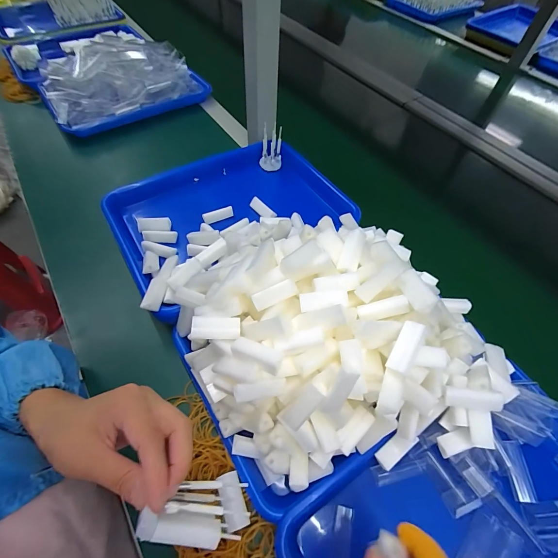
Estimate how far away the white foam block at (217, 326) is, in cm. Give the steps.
Edges: (191, 327), (240, 329)
Physical size ≈ 4.7 cm
Size in the image = √((240 - 191)² + (329 - 327)²) = 49 px
Focal length ≈ 310 px
Depth = focal length × physical size / size in the image = 310 × 4.7 / 49 = 29.7 cm
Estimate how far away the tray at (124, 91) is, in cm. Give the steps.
Edges: (44, 100), (184, 59)
Physical size ≈ 31.8 cm
Size in the image = √((184 - 44)² + (100 - 59)²) = 146 px
Depth = focal length × physical size / size in the image = 310 × 31.8 / 146 = 67.5 cm
